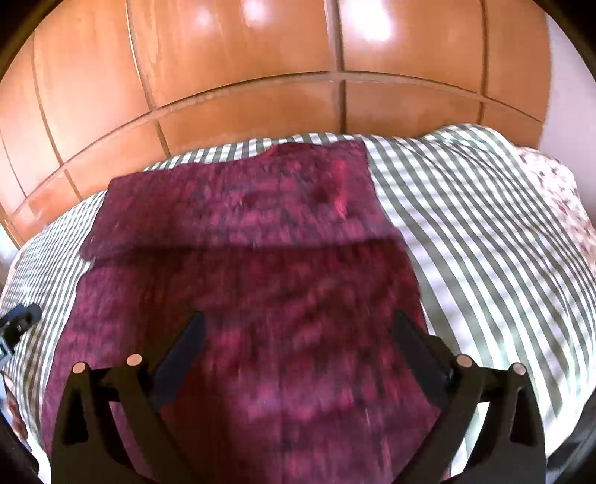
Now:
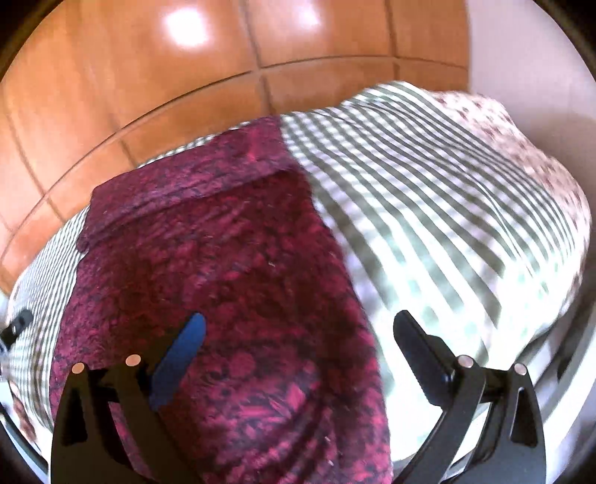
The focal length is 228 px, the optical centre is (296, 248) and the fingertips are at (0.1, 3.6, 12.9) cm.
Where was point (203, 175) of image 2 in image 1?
[262, 215]
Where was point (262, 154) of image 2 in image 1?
[351, 205]
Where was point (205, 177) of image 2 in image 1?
[266, 219]
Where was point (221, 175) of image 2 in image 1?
[290, 224]
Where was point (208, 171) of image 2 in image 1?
[271, 212]
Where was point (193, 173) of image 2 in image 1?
[248, 208]
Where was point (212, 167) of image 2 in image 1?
[278, 206]
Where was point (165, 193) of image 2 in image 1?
[202, 227]
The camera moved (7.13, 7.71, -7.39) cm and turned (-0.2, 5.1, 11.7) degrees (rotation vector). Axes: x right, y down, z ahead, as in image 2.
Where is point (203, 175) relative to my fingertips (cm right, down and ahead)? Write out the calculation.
In image 1: (262, 215)
Lens distortion: too large to triangulate
Estimated depth ≈ 28.3 cm
Right of the camera ≈ -12.8 cm
Down from the camera ≈ -10.0 cm
Offset = (right, down, depth) - fingertips = (-12.8, -10.0, 28.3) - (0.1, 3.6, 12.9) = (-12.9, -13.6, 15.4) cm
Between the fingers? no
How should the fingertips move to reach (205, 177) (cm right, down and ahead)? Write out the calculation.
In image 1: (266, 219)
Lens distortion: too large to triangulate
Estimated depth ≈ 28.1 cm
Right of the camera ≈ -12.2 cm
Down from the camera ≈ -9.6 cm
Offset = (right, down, depth) - fingertips = (-12.2, -9.6, 28.1) - (0.1, 3.6, 12.9) = (-12.3, -13.2, 15.2) cm
Between the fingers? no
